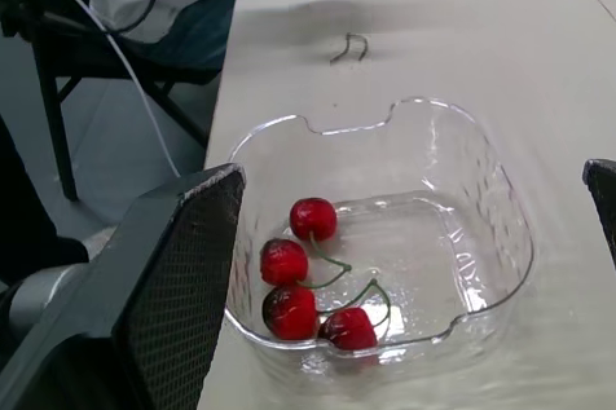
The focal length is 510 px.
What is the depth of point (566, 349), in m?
0.27
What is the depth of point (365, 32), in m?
0.51
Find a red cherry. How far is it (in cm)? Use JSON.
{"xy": [289, 305], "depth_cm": 27.9}
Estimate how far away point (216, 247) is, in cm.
8.2
